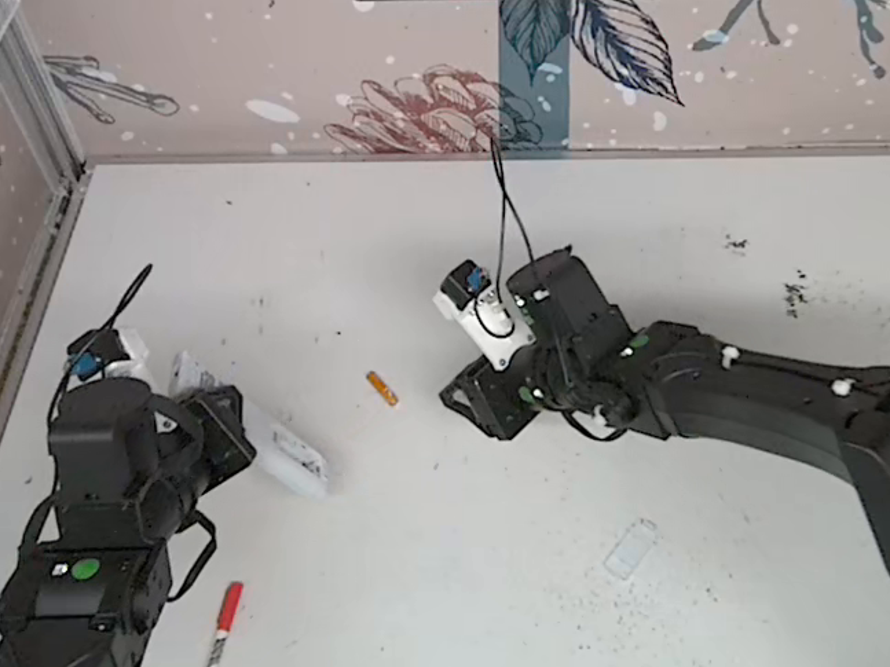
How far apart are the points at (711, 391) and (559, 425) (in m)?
0.237
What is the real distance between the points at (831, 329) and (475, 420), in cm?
43.9
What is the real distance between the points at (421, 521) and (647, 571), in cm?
21.2
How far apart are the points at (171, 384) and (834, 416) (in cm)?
50.8
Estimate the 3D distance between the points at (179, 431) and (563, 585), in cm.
37.5
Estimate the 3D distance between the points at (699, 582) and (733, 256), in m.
0.393
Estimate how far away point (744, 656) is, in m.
0.866
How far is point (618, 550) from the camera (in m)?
0.914
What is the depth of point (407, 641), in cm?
86.7
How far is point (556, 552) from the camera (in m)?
0.917
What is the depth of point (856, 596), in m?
0.882
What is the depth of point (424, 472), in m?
0.983
